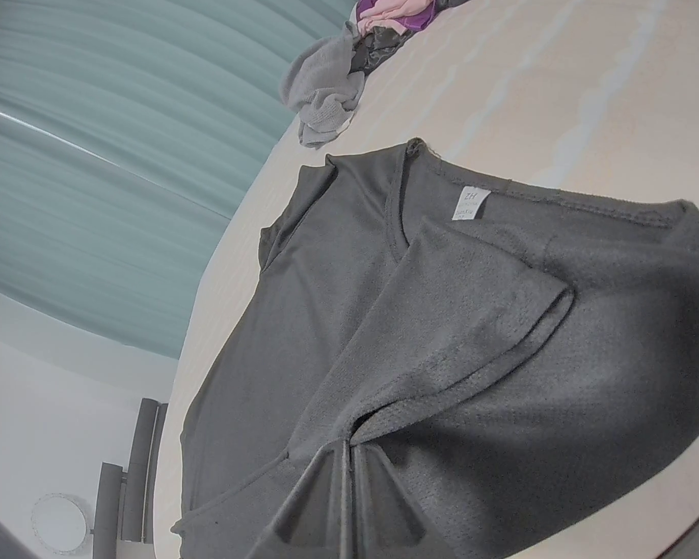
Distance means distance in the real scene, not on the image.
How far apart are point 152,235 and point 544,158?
212.3 cm

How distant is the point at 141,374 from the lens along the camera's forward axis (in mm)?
1911

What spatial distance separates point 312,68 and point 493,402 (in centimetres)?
52.0

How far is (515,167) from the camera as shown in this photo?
122mm

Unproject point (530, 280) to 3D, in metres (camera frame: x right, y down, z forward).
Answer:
(0.064, -0.001, 0.083)

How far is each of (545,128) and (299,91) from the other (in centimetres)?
39.2

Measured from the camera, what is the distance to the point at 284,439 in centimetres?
16.8

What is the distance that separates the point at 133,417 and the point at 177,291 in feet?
3.89

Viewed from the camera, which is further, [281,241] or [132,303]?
[132,303]

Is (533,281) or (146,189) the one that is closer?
(533,281)

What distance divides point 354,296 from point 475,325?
0.302ft

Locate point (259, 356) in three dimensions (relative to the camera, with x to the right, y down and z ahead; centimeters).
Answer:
(-9.7, 8.1, 26.4)

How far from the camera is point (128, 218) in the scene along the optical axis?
4.855 feet

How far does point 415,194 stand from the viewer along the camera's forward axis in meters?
0.18

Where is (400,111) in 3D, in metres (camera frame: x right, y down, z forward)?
(0.055, -0.180, 0.257)

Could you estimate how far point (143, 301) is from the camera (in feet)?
6.09

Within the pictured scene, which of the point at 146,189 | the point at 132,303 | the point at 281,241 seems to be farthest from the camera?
the point at 132,303

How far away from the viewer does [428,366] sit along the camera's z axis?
9.7 cm

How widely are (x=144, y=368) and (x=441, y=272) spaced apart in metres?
2.80

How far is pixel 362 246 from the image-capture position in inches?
7.69

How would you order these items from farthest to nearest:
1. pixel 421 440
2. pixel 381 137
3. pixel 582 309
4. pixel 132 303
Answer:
pixel 132 303
pixel 381 137
pixel 421 440
pixel 582 309

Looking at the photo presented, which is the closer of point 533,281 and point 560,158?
point 533,281

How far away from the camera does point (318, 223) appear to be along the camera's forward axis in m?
0.27
